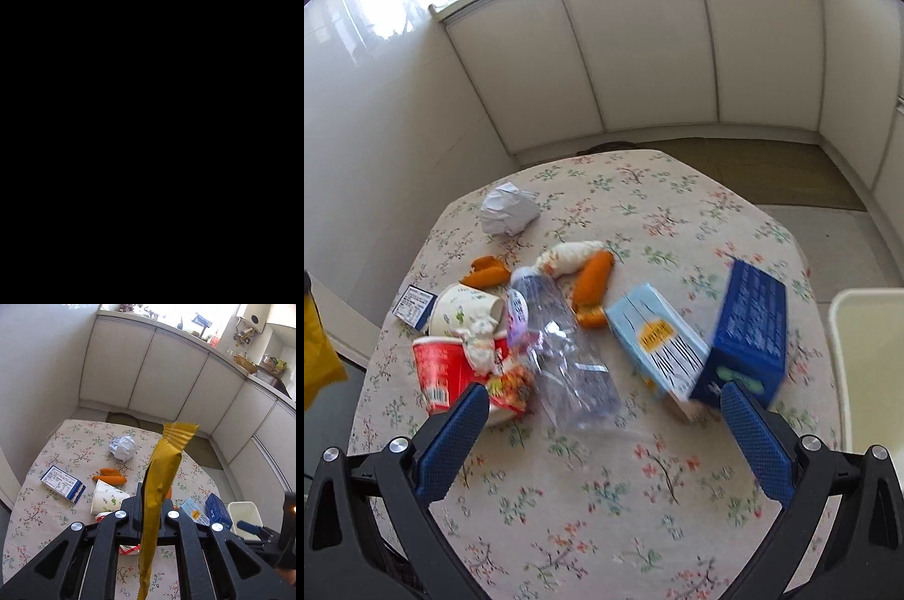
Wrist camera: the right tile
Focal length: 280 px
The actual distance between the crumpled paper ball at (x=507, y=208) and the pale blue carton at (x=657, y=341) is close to 253 mm.
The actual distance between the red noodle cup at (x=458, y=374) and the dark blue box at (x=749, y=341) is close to 249 mm.
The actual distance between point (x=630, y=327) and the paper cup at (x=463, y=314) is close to 185 mm.
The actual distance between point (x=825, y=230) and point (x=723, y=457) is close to 691 mm.
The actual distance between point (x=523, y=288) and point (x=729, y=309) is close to 186 mm.
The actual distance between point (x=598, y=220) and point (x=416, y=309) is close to 287 mm.
